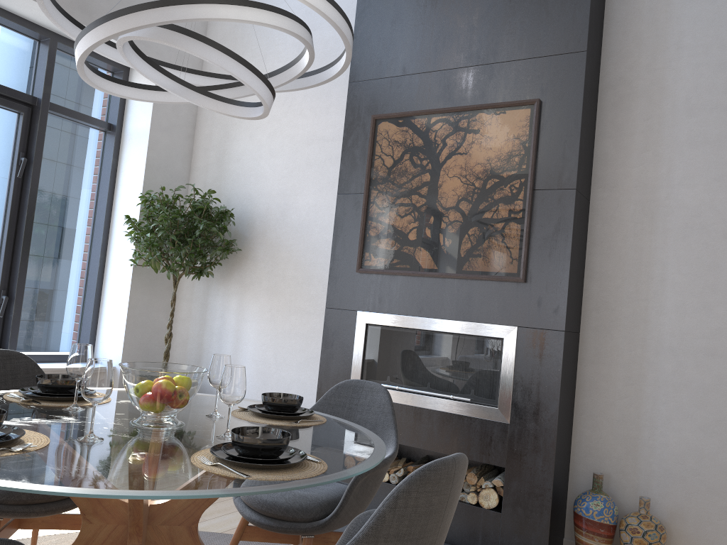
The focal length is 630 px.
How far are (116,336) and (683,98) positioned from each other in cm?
414

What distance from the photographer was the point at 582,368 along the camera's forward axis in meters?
3.44

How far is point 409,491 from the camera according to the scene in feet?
4.27

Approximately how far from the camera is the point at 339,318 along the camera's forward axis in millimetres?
3933

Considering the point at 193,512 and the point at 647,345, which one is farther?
the point at 647,345

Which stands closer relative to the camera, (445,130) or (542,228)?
(542,228)

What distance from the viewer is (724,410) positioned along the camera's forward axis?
307cm

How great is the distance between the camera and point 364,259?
3862 mm

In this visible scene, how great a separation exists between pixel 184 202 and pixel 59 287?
3.89 feet

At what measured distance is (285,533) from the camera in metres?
2.28

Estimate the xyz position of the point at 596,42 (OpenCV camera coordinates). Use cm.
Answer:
(127, -126, 345)

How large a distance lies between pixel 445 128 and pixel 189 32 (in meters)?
2.08

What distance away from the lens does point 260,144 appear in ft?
16.0

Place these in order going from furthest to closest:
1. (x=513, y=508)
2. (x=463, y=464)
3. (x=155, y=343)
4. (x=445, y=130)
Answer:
(x=155, y=343) > (x=445, y=130) > (x=513, y=508) > (x=463, y=464)

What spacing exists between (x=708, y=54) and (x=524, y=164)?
3.57 feet

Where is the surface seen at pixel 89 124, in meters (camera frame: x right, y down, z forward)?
(-2.15, -1.16, 4.93)

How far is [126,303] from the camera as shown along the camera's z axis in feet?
15.9

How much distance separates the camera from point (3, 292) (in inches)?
174

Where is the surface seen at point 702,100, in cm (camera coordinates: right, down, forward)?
(176, -89, 327)

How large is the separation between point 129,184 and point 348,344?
93.0 inches

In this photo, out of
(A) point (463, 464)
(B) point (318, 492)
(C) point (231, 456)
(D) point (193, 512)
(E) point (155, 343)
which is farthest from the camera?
(E) point (155, 343)

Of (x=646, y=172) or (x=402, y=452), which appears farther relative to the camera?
(x=402, y=452)

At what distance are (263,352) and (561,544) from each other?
2373mm
